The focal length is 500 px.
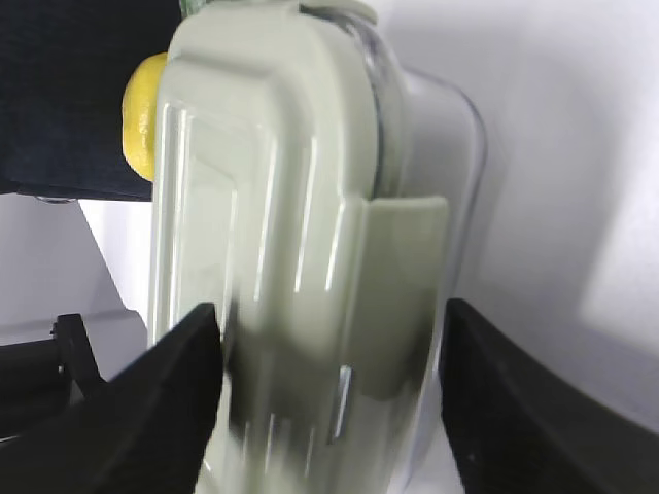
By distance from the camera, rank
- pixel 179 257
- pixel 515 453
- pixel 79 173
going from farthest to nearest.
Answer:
pixel 79 173 → pixel 179 257 → pixel 515 453

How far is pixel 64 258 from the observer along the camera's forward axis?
36.97 inches

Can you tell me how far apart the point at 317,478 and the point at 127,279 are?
405 millimetres

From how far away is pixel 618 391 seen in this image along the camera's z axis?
10.4 centimetres

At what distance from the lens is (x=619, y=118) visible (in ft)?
0.33

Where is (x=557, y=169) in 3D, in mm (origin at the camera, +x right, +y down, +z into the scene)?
(49, -13, 111)

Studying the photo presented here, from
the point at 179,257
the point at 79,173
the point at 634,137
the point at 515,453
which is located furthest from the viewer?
the point at 79,173

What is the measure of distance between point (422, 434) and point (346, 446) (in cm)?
6.0

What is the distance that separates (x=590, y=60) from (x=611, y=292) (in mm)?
48

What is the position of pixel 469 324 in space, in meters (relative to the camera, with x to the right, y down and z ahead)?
(0.028, 0.020, 0.104)

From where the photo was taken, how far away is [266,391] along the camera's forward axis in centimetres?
10.4

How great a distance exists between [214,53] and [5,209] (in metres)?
0.91

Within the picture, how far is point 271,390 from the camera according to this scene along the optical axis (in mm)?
103

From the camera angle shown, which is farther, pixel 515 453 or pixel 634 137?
pixel 634 137

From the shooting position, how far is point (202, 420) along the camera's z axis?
0.10 metres

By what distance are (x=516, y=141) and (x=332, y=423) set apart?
76 mm

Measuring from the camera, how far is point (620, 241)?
101mm

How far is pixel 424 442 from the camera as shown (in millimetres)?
153

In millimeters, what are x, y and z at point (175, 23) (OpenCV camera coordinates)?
(-82, -108, 268)

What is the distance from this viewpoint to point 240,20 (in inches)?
4.42

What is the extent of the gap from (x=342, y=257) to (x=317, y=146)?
0.02 meters

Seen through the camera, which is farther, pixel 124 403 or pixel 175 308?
pixel 175 308
